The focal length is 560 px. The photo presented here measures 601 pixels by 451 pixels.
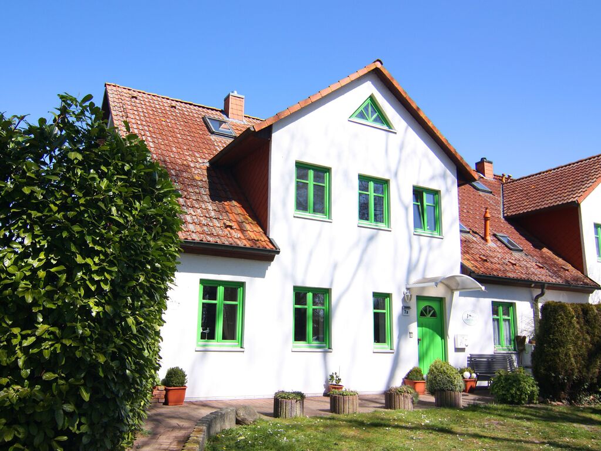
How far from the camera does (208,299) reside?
12453 millimetres

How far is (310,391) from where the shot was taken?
13.2 metres

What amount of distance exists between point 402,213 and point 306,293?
12.7ft

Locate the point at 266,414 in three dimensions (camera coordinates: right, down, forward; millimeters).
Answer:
(-616, 3396, 9961)

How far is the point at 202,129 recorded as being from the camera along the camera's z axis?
17312mm

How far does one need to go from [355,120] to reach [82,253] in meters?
11.1

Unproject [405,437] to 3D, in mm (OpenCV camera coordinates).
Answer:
(1622, 3266, 8547)

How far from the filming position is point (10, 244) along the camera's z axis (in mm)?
5250

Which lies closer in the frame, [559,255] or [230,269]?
[230,269]

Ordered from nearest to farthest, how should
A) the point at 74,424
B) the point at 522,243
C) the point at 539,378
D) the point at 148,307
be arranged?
the point at 74,424 → the point at 148,307 → the point at 539,378 → the point at 522,243

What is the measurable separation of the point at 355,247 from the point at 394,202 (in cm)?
196

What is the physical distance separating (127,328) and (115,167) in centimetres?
175

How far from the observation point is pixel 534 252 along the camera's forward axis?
19.9m

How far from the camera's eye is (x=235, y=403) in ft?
38.1

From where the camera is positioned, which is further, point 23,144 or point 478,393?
point 478,393

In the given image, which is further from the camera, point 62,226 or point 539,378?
point 539,378

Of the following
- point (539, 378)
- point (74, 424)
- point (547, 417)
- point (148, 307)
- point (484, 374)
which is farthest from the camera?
point (484, 374)

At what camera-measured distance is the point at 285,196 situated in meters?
13.8

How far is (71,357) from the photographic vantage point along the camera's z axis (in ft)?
17.4

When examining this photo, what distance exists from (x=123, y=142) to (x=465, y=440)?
661cm

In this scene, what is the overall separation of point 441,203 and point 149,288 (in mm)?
11954

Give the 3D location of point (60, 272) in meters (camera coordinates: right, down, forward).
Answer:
(-2.33, 0.46, 5.41)

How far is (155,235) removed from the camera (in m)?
6.38
